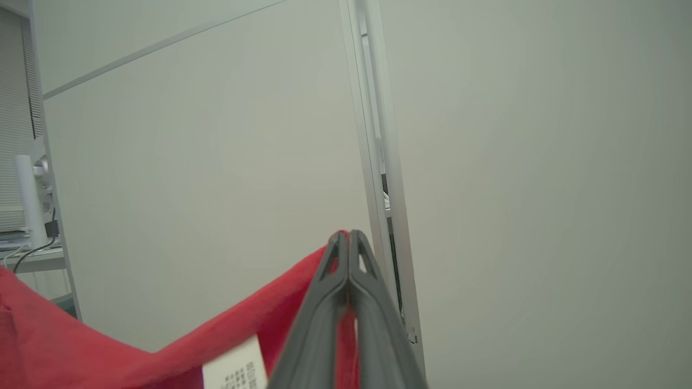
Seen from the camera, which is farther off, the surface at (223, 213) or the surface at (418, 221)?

The surface at (223, 213).

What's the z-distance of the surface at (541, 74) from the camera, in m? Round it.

0.45 m.

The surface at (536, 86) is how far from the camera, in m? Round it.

0.46 m.

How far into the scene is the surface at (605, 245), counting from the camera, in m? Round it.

0.45 m.

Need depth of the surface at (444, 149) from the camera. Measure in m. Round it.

0.52 m.

